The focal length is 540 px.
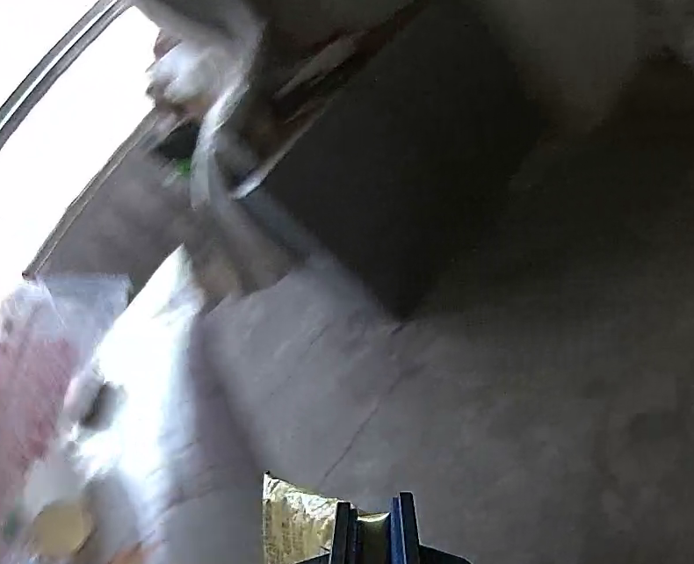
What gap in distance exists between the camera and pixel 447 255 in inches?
42.98

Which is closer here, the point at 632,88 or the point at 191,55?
the point at 632,88

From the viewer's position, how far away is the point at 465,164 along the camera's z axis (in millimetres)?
1071

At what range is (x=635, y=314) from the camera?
71.4 centimetres

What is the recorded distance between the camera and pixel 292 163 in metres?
0.913

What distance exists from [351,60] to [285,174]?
280 millimetres

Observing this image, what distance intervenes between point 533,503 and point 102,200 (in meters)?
1.979

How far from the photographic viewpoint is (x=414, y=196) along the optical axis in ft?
3.380

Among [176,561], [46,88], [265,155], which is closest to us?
[176,561]

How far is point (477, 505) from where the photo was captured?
68.3 centimetres

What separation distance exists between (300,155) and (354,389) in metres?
0.447

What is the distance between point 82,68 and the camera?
186.6cm

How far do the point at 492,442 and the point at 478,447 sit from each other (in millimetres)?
23

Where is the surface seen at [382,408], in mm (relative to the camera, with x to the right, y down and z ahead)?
(63, 221, 939)

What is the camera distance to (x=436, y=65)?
3.303 feet

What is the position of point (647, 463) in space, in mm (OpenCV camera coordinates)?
(365, 206, 560)

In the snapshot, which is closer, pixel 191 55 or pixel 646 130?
pixel 646 130

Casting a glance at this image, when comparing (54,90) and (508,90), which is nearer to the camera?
(508,90)

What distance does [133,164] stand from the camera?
2.063 meters

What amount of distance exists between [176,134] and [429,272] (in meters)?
1.006

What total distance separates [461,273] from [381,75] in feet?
1.344

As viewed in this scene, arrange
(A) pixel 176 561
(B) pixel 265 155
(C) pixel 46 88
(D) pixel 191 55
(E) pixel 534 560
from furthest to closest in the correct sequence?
(C) pixel 46 88 → (D) pixel 191 55 → (B) pixel 265 155 → (E) pixel 534 560 → (A) pixel 176 561

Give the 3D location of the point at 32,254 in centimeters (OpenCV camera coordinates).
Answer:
(-127.5, -16.8, 195.4)
